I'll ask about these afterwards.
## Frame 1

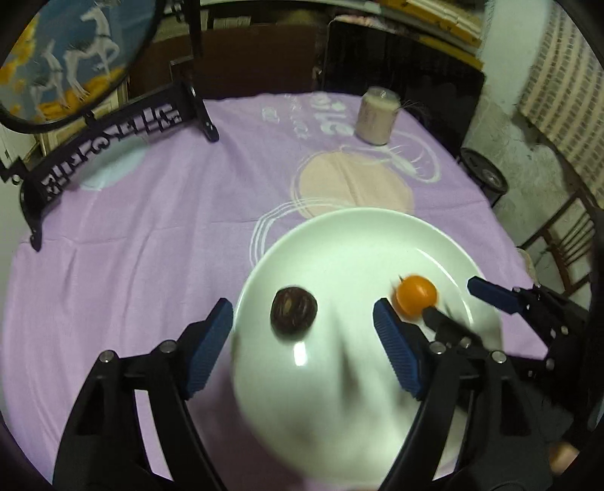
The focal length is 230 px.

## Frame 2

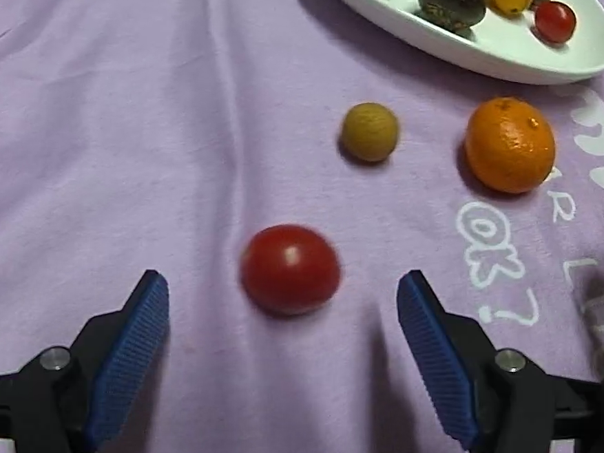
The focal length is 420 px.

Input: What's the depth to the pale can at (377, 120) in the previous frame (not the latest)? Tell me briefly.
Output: Looks like 0.321 m.
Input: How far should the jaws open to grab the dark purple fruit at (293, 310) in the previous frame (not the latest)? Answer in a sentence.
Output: That'd be about 0.035 m.
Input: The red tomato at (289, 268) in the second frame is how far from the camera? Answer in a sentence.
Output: The camera is 0.126 m from the red tomato at (289, 268) in the second frame.
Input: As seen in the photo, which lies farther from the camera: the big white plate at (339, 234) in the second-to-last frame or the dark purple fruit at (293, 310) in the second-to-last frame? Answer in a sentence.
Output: My answer is the big white plate.
